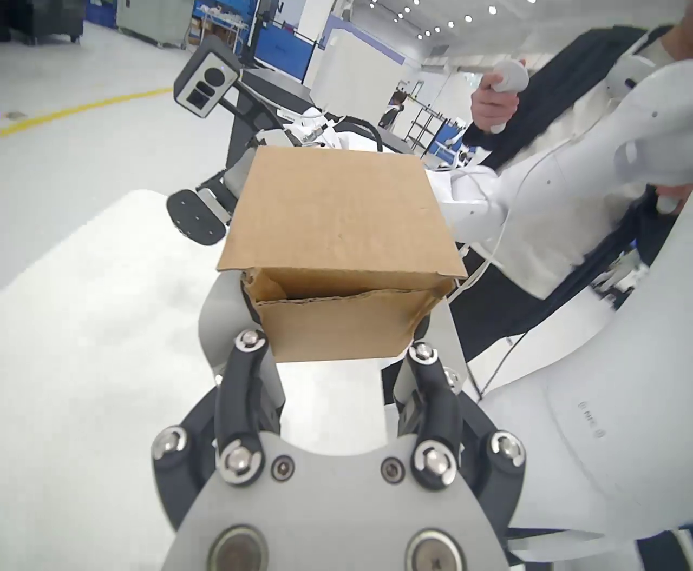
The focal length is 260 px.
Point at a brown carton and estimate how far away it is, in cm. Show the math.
Position in the image: (342, 244)
Edge pixels: (223, 252), (460, 260)
Size in the image = sqrt((460 - 223)^2 + (260 - 252)^2) = 237 px
Actual size ≈ 8.5 cm
Depth = focal length * actual size / size in the image = 260 * 8.5 / 237 = 9.3 cm
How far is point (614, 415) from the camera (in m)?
0.23
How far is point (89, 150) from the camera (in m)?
1.53
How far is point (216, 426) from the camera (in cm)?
7.1
